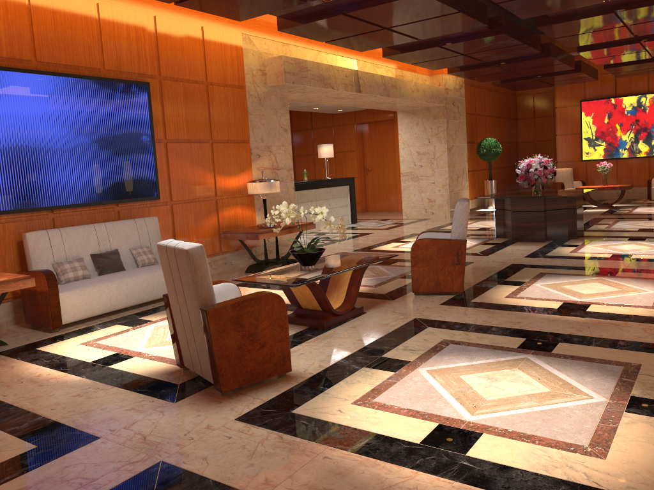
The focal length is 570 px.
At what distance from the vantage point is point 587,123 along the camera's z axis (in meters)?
16.2

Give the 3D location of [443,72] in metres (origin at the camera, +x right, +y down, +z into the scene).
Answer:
(2.81, -3.61, 13.63)

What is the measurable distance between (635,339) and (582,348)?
449 mm

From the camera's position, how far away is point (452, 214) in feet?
46.3

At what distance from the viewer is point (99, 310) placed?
5.68 metres

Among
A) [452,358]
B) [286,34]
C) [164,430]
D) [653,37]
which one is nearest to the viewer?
[164,430]

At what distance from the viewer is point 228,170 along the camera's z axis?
8188 mm

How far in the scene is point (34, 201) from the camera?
584 centimetres

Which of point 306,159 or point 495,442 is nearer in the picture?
point 495,442

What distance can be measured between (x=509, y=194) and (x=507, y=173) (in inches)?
373

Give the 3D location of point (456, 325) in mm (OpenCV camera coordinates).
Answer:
(1087, 860, 4735)

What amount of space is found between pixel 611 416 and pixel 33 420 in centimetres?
324

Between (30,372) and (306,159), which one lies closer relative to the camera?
(30,372)

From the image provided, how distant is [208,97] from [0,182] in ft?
10.2

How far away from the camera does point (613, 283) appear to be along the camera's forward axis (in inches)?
231

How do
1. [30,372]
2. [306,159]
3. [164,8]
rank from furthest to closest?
[306,159] → [164,8] → [30,372]

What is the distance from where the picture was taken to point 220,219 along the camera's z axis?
8054 millimetres

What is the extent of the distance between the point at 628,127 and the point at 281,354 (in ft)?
49.6

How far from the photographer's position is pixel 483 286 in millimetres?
6099

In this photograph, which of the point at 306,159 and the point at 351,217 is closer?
the point at 351,217

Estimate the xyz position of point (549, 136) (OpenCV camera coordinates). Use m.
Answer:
(7.46, -2.87, 18.98)

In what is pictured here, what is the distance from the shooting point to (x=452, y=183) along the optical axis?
14102 millimetres

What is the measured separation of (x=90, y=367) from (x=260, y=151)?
16.7 feet
